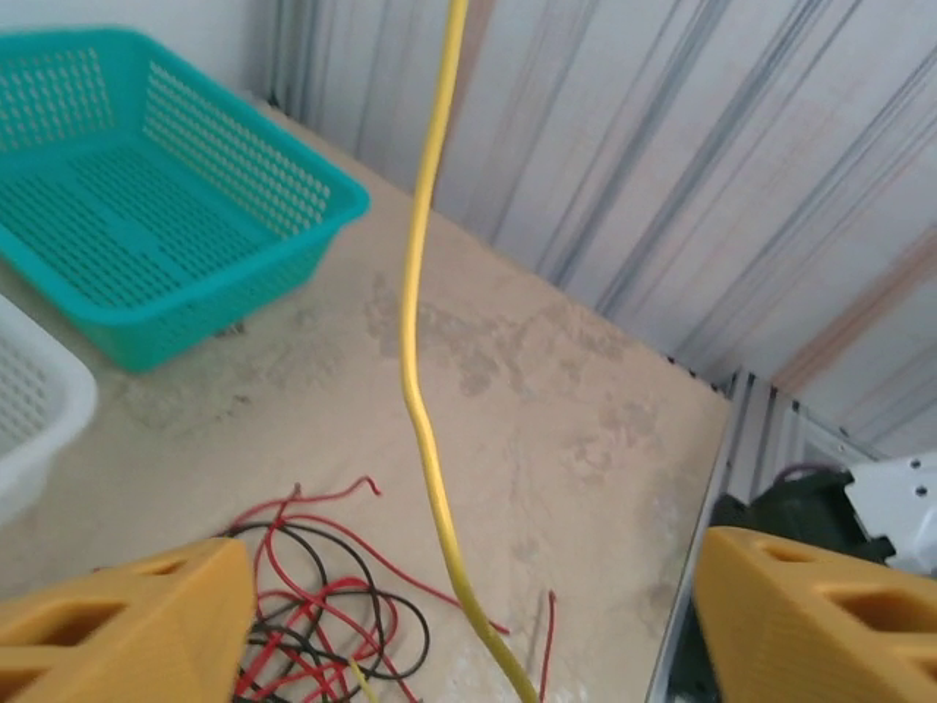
How far forward, along the gripper's axis, is the white basket seen at x=47, y=387 from the tips of the jaws?
(A) 208 mm
(B) 100 mm
(C) 432 mm
Answer: (A) 208 mm
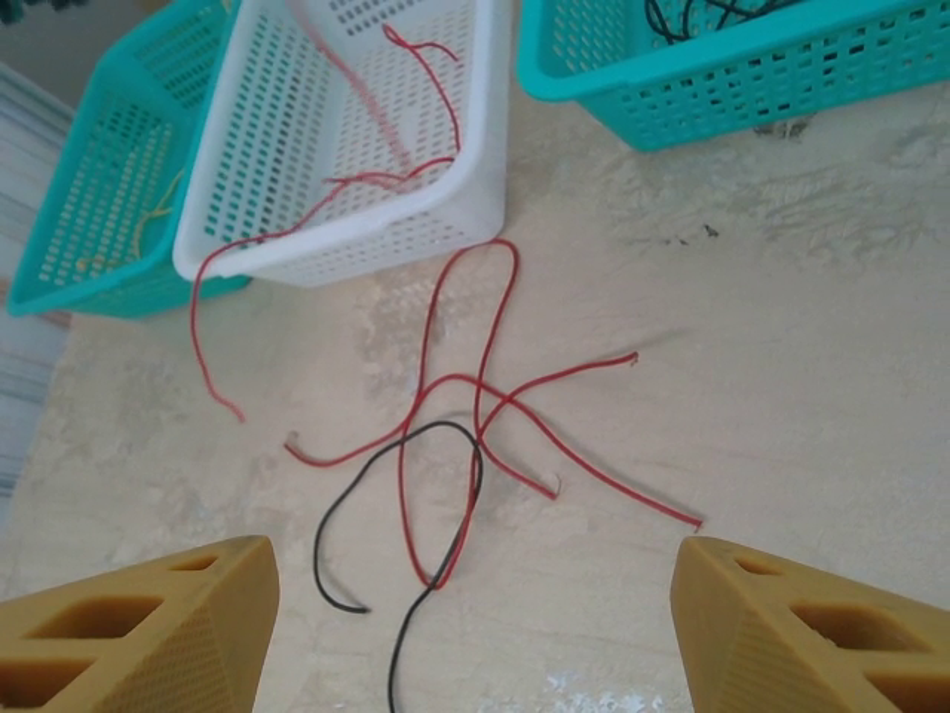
How far forward, along the gripper's axis, is the teal basket seen at x=812, y=55 from the tips of the jaws?
(A) 59 mm
(B) 120 mm
(C) 243 mm
(D) 29 mm
Answer: (C) 243 mm
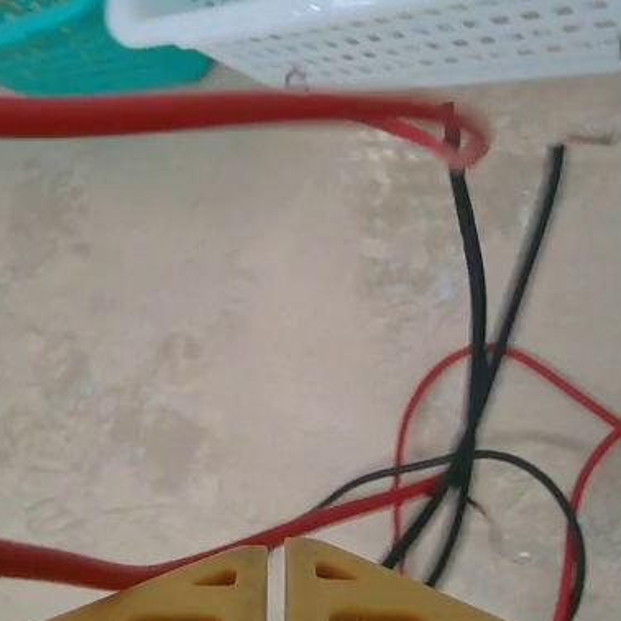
How far forward, along the gripper's axis, is the white basket seen at x=322, y=17 from the tips of the jaws?
(A) 391 mm
(B) 39 mm
(C) 181 mm
(D) 84 mm
Answer: (C) 181 mm
